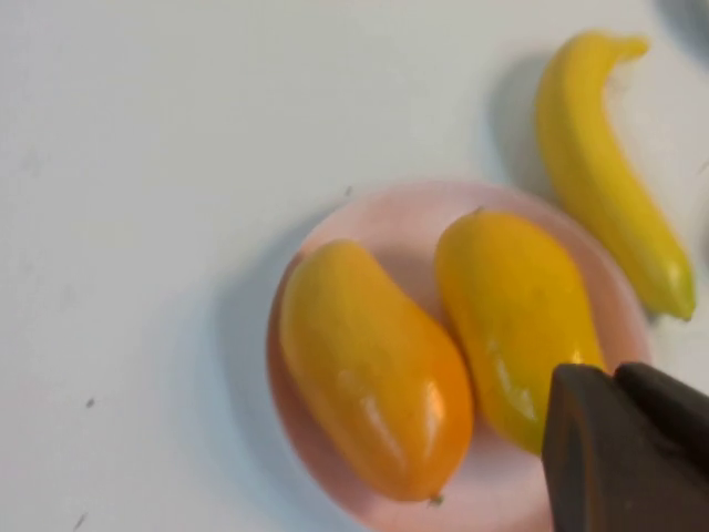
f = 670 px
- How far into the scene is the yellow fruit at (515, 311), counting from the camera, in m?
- Close to 0.279m.
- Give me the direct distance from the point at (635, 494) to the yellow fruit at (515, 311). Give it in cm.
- Approximately 21.0cm.
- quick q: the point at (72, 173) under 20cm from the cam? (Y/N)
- N.
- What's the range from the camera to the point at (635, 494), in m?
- The camera is 0.073m from the point at (635, 494).
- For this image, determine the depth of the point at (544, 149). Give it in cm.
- About 37.5cm.
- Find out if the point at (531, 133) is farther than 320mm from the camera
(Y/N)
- Y.
